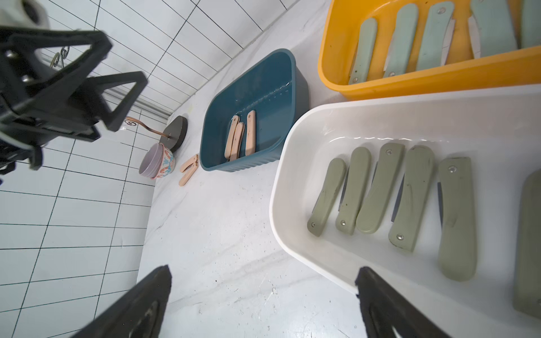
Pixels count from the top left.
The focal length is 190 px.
Along the viewing direction, how far away is pixel column 380, row 269? Give it in mm. Roughly is fine. Digits only.
Answer: 196
Tell me the distance between the patterned bowl at column 167, row 163 and pixel column 77, row 71. Give it in mm. Roughly is fine. Digits only.
Answer: 493
What's the camera's distance to the patterned bowl at column 167, row 163? Give it in mm. Roughly is fine. Digits only.
Answer: 631
distance camera pixel column 340, row 232
Give it in mm. Roughly is fine. Digits only.
Answer: 232
how far between pixel column 340, row 232 and pixel column 235, row 117
Give it in mm. Roughly is fine. Digits only.
Answer: 325
